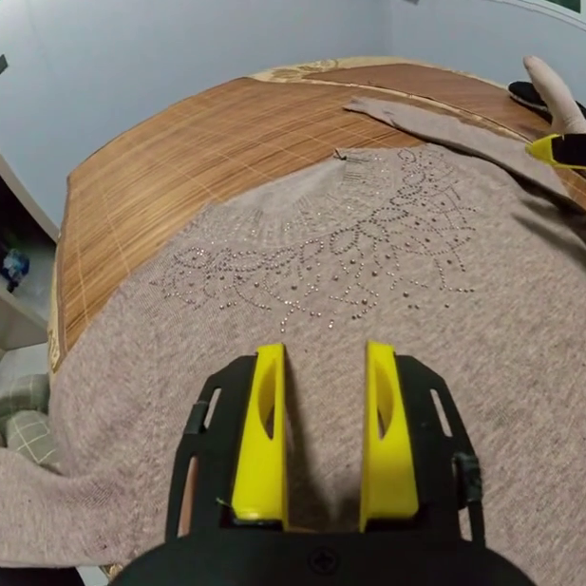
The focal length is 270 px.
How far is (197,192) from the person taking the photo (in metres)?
0.424

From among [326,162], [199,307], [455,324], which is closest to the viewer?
[455,324]

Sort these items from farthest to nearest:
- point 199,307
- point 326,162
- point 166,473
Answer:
point 326,162, point 199,307, point 166,473

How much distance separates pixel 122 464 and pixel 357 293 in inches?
10.27

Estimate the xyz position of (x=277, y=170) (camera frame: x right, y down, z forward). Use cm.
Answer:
(-2.7, -19.7, 41.5)

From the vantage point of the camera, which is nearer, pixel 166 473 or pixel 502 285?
pixel 166 473

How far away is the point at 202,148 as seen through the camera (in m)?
0.569

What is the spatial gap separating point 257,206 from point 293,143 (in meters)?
0.213

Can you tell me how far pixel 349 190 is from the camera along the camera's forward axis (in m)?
0.339

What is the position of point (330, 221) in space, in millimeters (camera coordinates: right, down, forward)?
(42, -82, 303)

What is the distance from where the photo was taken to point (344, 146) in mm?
438

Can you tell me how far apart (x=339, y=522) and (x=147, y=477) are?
154 millimetres

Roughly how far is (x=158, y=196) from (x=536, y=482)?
636 mm

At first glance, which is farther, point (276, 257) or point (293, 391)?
point (276, 257)

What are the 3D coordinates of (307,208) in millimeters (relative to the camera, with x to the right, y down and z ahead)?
(16, -104, 325)

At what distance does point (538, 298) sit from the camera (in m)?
0.200

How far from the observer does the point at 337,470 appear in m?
0.153

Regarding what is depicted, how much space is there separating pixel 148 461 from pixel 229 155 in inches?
20.44

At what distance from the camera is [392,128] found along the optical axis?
1.541 ft

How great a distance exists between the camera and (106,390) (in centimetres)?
22.0

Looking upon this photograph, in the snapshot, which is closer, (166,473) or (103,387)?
(166,473)

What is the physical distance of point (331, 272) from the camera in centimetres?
25.8

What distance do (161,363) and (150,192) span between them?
398mm
